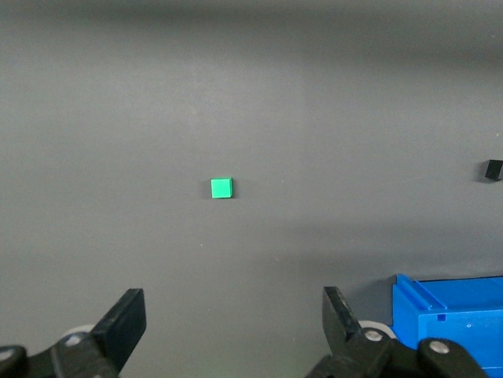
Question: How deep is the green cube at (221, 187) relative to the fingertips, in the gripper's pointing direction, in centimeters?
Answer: Approximately 41.7 centimeters.

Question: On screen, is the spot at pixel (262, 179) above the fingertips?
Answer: Yes.

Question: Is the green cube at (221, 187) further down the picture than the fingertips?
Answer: No.

